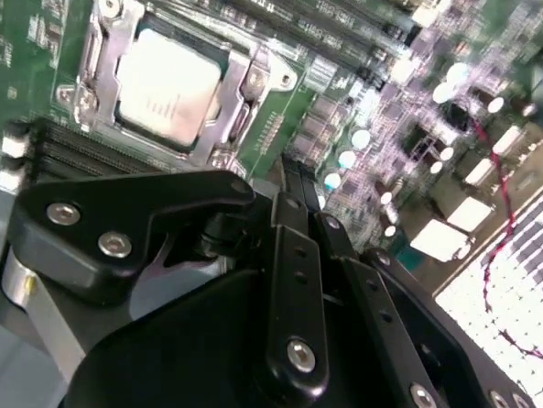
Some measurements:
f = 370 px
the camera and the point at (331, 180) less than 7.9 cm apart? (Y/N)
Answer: N
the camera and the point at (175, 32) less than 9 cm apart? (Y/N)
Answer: N
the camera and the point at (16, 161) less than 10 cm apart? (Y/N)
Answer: N
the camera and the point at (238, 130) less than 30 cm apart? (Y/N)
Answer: Y
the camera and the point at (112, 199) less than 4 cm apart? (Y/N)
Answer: N
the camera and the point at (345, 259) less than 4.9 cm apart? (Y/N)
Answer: N
